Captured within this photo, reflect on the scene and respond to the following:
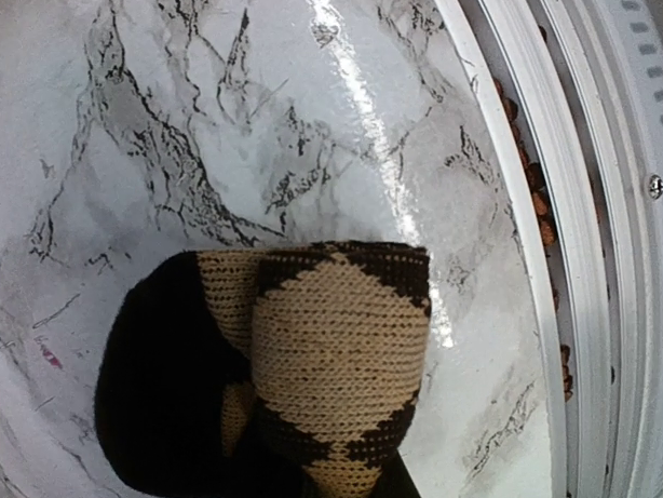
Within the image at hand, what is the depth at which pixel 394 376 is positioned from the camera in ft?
0.205

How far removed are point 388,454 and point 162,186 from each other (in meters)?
0.080

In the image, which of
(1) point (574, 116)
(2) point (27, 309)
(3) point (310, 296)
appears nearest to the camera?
(3) point (310, 296)

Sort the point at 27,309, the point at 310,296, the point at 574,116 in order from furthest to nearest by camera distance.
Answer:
1. the point at 574,116
2. the point at 27,309
3. the point at 310,296

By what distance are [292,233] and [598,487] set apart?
0.713ft

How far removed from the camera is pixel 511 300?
104 mm

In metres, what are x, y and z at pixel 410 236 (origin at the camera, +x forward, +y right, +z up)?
(0.095, 0.021, 0.003)

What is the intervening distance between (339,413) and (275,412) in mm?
12

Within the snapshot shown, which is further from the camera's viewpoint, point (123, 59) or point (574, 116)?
point (574, 116)

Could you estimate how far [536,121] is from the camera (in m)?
0.100

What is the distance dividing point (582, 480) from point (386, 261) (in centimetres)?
18.2

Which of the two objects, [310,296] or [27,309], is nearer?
[310,296]

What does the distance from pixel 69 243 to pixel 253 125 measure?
0.059 metres

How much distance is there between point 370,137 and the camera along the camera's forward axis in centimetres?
9.0

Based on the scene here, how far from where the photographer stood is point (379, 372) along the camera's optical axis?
0.061m

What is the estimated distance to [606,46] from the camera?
99 mm

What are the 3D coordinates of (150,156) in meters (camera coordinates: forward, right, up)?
(0.083, -0.046, 0.023)

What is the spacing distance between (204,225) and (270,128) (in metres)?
0.029

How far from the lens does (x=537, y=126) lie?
100 millimetres

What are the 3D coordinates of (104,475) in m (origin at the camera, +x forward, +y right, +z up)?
(0.092, -0.079, -0.077)

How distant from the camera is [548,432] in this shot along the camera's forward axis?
0.117 metres

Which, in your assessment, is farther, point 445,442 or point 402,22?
point 445,442

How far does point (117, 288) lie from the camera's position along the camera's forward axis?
0.086m
